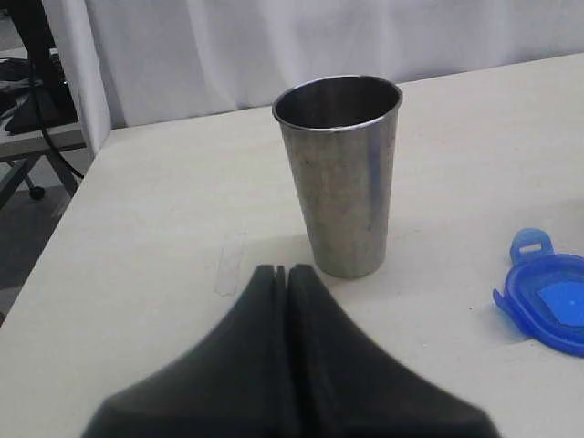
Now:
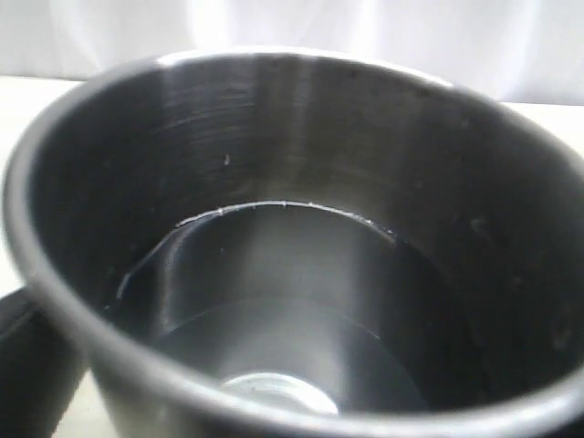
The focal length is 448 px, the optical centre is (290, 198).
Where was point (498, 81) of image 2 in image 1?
[493, 53]
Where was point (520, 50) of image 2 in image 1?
[503, 29]
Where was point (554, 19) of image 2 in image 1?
[521, 3]
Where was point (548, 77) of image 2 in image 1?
[531, 41]
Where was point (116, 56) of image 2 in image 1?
[240, 95]
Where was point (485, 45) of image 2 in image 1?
[475, 31]
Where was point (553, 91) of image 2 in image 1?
[539, 50]
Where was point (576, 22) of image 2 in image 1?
[539, 0]
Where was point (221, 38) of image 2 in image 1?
[298, 70]
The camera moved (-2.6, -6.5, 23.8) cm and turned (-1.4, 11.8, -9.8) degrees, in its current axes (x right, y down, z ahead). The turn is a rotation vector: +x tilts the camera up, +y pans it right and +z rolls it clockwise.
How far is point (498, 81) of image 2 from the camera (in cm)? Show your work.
Same point in image 1: (493, 53)
Lens distortion: small
Without the rotation = (493, 53) rotated by (1.4, -11.8, 9.8) degrees = (412, 79)
Disparity in x = 412 - 498 = -86 px
Pixels from centre = 412 - 290 = 122 px
Depth = (focal length · move right - pixels from centre · move ahead) / disparity = (448 · (-2.6) - 122 · 23.8) / (-86) = (-1164.8 - 2903.6) / (-86) = -4068.4 / (-86) = 47.3 cm
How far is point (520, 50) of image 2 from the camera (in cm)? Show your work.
Same point in image 1: (503, 29)
Lens distortion: small
Without the rotation = (503, 29) rotated by (1.4, -11.8, 9.8) degrees = (424, 59)
Disparity in x = 424 - 520 = -96 px
Pixels from centre = 424 - 290 = 134 px
Depth = (focal length · move right - pixels from centre · move ahead) / disparity = (448 · (-2.6) - 134 · 23.8) / (-96) = (-1164.8 - 3189.2) / (-96) = -4354 / (-96) = 45.4 cm
